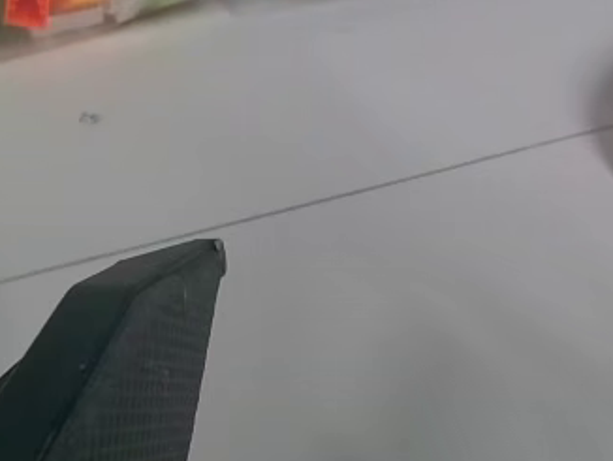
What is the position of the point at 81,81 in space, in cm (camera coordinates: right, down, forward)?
(-9.1, -6.1, 31.6)

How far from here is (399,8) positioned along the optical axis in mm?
371

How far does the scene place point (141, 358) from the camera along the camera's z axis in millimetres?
78

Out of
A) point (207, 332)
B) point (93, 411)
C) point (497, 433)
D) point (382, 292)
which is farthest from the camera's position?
point (382, 292)

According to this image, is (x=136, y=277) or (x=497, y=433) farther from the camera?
(x=497, y=433)

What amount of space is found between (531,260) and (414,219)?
40 mm

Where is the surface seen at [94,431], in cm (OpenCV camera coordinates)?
(-1.8, 1.8, 6.8)

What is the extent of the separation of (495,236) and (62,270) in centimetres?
12.9

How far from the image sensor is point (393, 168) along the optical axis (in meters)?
0.259

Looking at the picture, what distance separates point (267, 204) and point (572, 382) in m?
0.113

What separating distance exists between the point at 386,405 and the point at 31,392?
122 millimetres

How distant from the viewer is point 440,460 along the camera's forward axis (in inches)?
6.56

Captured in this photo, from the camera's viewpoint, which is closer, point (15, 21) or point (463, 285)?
point (463, 285)

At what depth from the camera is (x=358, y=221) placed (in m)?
0.237

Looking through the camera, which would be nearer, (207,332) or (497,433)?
(207,332)

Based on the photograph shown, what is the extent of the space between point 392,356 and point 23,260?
114 mm

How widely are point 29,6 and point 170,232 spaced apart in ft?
0.500

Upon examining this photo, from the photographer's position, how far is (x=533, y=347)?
19.1cm

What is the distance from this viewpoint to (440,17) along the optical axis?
362 mm

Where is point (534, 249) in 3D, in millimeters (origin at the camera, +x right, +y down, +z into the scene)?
(70, 6, 222)

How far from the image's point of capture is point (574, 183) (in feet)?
0.812

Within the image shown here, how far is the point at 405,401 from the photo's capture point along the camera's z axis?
18.0cm

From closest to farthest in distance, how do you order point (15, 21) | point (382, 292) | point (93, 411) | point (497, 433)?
point (93, 411) → point (497, 433) → point (382, 292) → point (15, 21)
